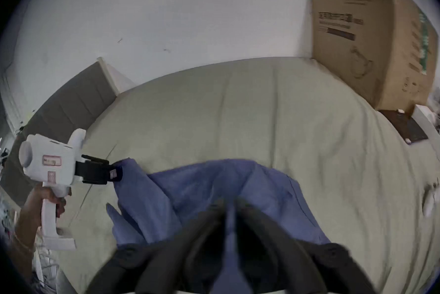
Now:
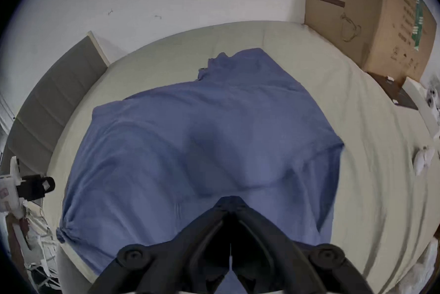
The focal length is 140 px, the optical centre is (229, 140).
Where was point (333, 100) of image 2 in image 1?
[350, 159]
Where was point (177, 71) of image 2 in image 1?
[187, 120]
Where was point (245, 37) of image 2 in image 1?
[256, 80]
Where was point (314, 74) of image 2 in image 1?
[330, 128]
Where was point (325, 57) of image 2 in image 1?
[339, 102]
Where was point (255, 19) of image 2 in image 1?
[264, 56]
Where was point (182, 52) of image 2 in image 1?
[192, 95]
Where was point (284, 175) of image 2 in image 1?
hidden
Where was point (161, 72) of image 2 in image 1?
[170, 118]
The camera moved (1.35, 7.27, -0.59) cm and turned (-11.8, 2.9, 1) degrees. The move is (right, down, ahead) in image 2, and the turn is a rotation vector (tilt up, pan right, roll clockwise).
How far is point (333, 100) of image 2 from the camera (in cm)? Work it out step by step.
Match in image 1: (350, 159)
Lens distortion: too large to triangulate
Depth by eye ~ 23.2 cm
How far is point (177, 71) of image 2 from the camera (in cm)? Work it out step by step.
Match in image 1: (187, 120)
Lens distortion: too large to triangulate
Depth by eye ~ 36.6 cm
